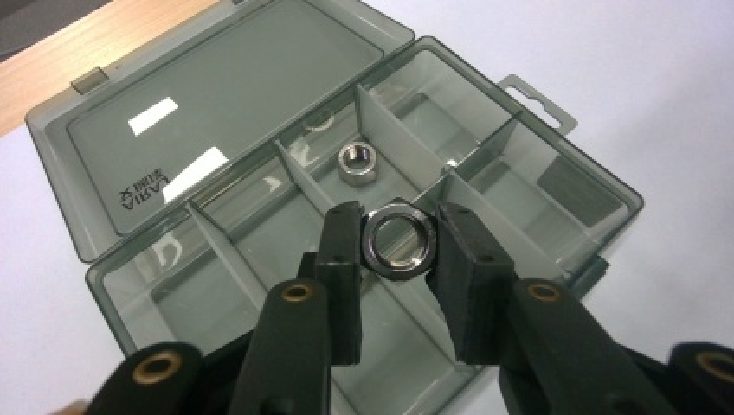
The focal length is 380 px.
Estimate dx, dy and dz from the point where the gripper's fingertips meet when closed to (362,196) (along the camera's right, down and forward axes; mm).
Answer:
(-12, -14, 90)

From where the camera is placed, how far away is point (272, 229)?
199mm

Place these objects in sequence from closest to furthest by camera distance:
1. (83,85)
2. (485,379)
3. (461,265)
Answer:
(461,265), (485,379), (83,85)

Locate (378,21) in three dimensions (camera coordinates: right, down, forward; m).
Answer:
(0.007, -0.110, 0.221)

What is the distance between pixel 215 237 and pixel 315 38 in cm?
15.2

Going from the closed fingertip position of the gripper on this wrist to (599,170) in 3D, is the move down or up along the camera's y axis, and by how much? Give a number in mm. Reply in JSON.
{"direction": "up", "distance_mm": 23}

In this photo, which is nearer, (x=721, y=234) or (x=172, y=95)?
(x=721, y=234)

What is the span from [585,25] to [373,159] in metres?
0.176

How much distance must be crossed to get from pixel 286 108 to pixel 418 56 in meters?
0.082

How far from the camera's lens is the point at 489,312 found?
6.6 cm

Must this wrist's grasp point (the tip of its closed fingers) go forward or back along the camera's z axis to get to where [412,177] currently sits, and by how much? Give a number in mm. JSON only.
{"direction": "forward", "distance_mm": 83}

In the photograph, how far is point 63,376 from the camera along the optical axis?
17.6cm

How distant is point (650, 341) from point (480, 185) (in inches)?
4.10

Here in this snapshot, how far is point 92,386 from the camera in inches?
6.84

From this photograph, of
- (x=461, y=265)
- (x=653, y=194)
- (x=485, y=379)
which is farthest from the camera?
(x=653, y=194)

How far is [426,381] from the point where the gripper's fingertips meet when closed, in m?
0.089

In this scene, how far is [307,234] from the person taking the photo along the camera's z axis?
0.197m

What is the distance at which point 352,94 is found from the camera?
18.6cm

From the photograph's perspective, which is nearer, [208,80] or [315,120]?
[315,120]

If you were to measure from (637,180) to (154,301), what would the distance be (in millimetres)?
259

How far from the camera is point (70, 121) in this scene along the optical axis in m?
0.222

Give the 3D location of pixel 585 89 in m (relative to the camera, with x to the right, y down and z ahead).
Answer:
(0.132, -0.072, 0.224)

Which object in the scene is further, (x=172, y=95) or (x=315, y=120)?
(x=172, y=95)

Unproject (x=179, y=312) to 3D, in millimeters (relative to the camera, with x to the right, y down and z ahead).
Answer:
(-92, 51, 184)

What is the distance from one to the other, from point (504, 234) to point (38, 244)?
0.792 ft

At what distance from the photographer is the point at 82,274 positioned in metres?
0.196

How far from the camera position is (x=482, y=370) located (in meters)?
0.164
